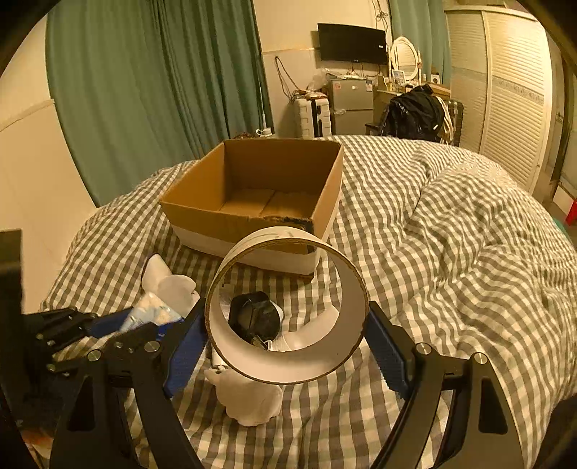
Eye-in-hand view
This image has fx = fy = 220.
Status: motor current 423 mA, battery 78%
Answer this for the image: the spot at pixel (x=326, y=301) closer to the camera than the spot at pixel (x=316, y=230)? True or false? -> False.
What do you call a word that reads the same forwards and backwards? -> A word that reads the same both ways is called a palindrome.
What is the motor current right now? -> The motor current is 423 mA.
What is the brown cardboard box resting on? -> The checked bedding.
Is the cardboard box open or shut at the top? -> It's open.
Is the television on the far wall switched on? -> No, its screen is dark.
Camera-to-spot at pixel (x=330, y=82) range? -> Close to 1.538 metres.
